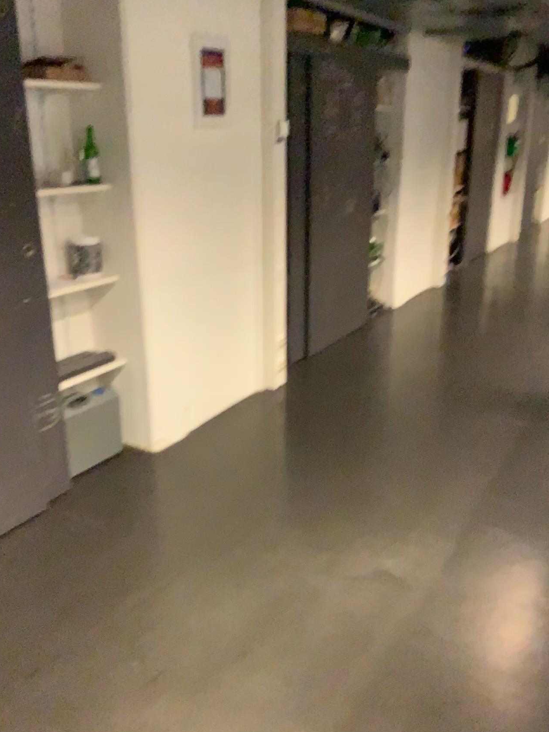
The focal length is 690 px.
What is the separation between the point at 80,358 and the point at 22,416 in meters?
0.54

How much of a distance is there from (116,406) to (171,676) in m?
1.60

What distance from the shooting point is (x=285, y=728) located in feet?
5.99

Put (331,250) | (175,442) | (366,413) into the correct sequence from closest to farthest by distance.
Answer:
(175,442), (366,413), (331,250)

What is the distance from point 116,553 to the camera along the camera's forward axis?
2603 millimetres

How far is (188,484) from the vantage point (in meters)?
3.10

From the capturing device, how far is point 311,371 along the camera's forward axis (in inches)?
179

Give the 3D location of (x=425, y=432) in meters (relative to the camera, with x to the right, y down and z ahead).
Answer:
(0.79, 0.35, 3.63)

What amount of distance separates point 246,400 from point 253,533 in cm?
145

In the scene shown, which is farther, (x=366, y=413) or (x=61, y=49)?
(x=366, y=413)

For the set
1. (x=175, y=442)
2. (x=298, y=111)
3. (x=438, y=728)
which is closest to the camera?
(x=438, y=728)

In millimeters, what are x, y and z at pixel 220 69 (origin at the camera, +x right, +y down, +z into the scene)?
(-262, -1444, 3366)

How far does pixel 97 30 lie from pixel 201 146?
70 cm

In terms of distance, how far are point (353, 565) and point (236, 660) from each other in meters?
0.63

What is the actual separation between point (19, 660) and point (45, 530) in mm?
745

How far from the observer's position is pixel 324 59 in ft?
14.6

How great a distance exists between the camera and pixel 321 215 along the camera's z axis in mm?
4727

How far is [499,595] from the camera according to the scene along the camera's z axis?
92.8 inches

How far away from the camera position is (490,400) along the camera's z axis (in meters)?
4.07

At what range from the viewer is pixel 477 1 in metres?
3.22

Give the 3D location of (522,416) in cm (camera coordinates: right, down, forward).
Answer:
(138, 28, 385)

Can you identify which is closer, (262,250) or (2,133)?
(2,133)
